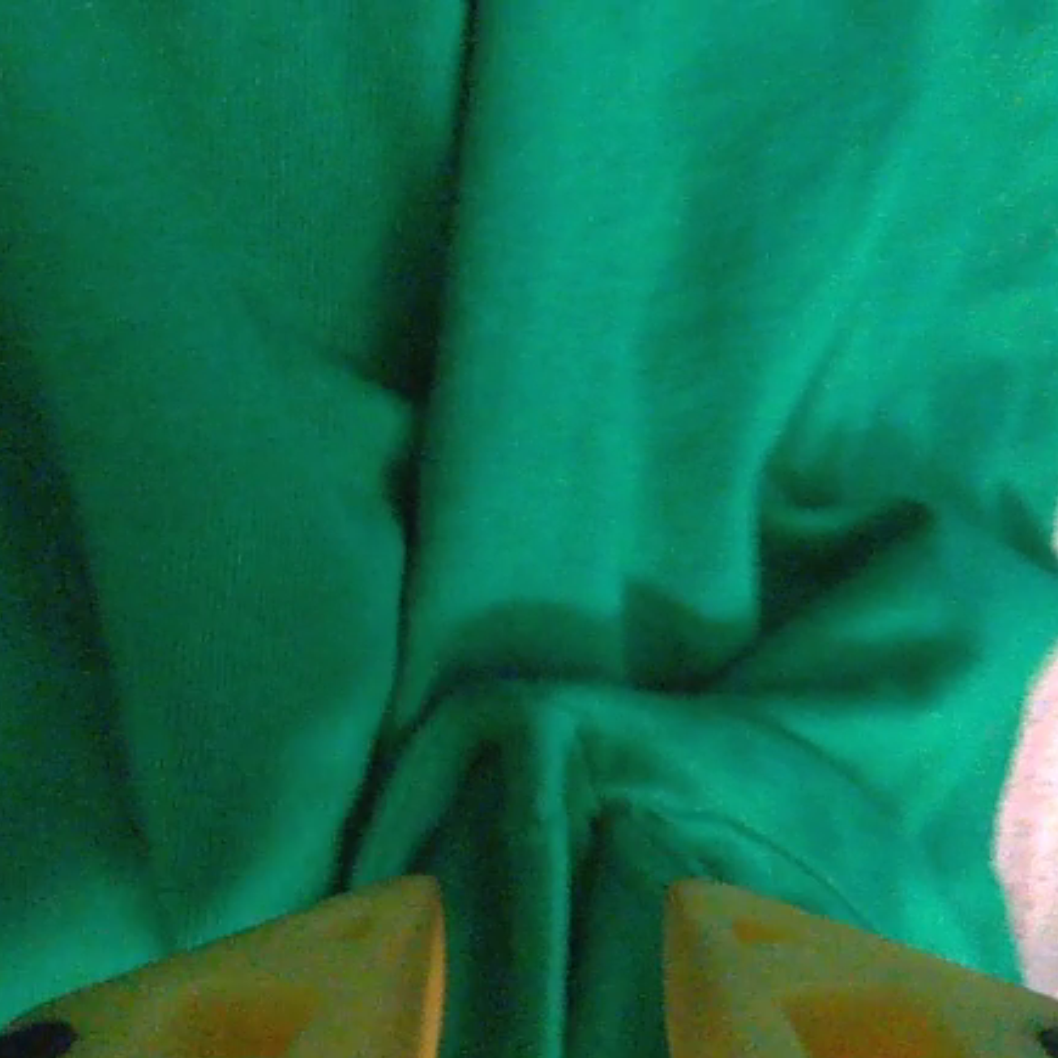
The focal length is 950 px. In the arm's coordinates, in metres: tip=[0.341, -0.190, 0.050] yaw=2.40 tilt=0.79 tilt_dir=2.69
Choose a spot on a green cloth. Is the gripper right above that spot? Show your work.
Green cloth: at (356, 443)
Spot straight below the gripper: (414, 841)
Offset right in the picture ≈ -0.001 m
Offset up in the picture ≈ 0.045 m
Picture right, in the arm's axes = (cos(yaw), sin(yaw)) = (cos(2.40), sin(2.40)) = (-0.737, 0.675)
Picture up, in the arm's axes = (-sin(yaw), cos(yaw)) = (-0.675, -0.737)
Move = offset right × picture right + offset up × picture up = -0.001 × (-0.737, 0.675) + 0.045 × (-0.675, -0.737) = (-0.030, -0.034) m
Goal = tip + move = (0.341, -0.190) + (-0.030, -0.034) = (0.311, -0.224) m
Distance to move = √((-0.030)² + (-0.034)²) = 0.045 m
Lined up (within 0.02 m)? 0.045 ≥ 0.02, so no
